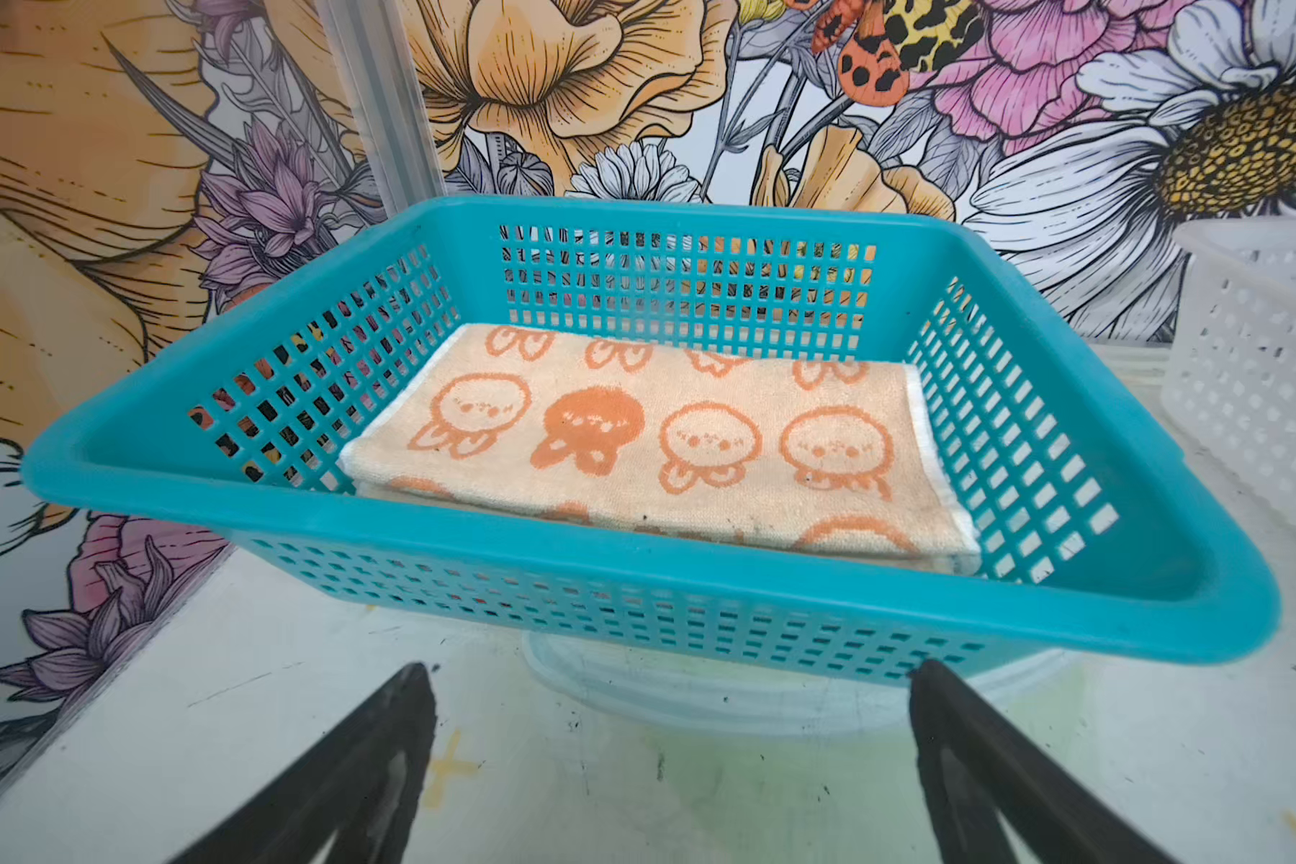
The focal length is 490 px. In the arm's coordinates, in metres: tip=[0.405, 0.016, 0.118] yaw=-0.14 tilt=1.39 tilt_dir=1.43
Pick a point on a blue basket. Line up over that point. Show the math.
Blue basket: pixel (674, 591)
Where the gripper would land: (671, 862)
Error right in the picture ≈ 0.001 m
Error up in the picture ≈ 0.025 m
Picture right, in the arm's axes = (cos(yaw), sin(yaw)) = (cos(-0.14), sin(-0.14)) = (0.990, -0.140)
Picture up, in the arm's axes = (-sin(yaw), cos(yaw)) = (0.140, 0.990)
Move = error right × picture right + error up × picture up = 0.001 × (0.990, -0.140) + 0.025 × (0.140, 0.990) = (0.004, 0.025) m
Goal = tip + move = (0.405, 0.016) + (0.004, 0.025) = (0.409, 0.041) m
Distance to move = √(0.004² + 0.025²) = 0.025 m
Lined up to begin with (within 0.02 m)? 0.025 ≥ 0.02, so no
